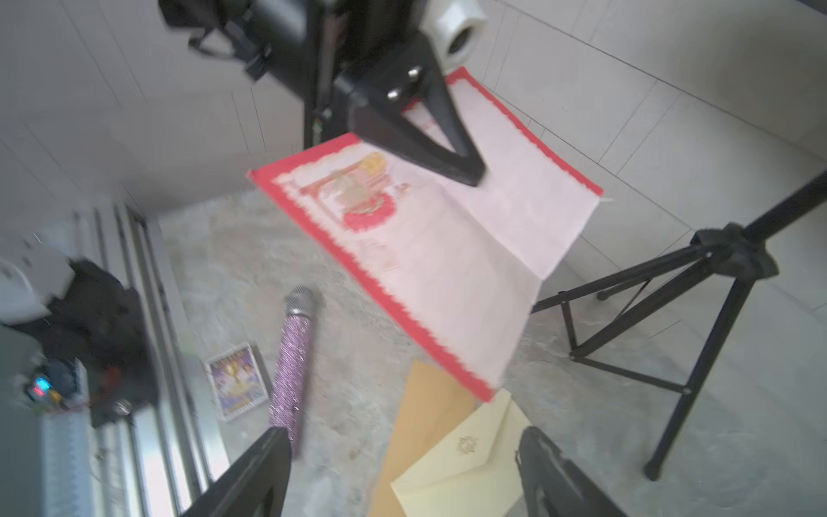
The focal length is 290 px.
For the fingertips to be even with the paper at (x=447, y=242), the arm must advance 7.3 centimeters.
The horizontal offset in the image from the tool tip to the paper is 2.2 centimeters right.
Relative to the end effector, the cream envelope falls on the right.
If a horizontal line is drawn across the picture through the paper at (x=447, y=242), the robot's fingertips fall below it.
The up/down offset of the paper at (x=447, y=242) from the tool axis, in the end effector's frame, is 3.6 centimeters up.
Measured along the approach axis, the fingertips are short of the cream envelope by 18.5 centimeters.
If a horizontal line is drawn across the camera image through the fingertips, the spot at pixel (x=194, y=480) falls below it.
